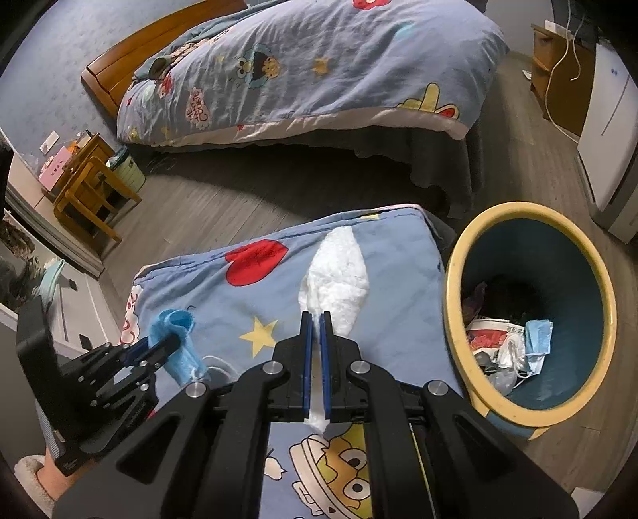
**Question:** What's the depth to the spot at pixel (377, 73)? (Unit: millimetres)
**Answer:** 258 millimetres.

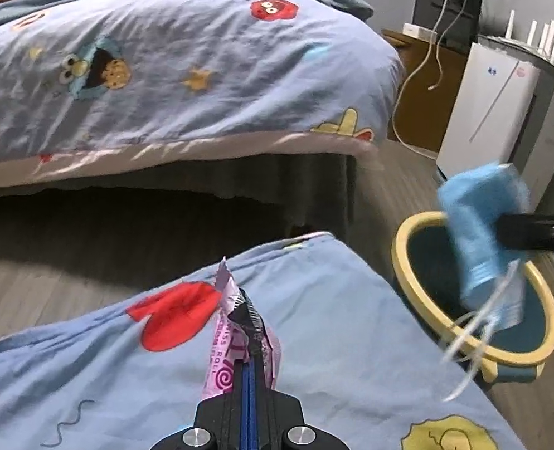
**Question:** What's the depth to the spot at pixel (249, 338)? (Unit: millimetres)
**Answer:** 114 millimetres.

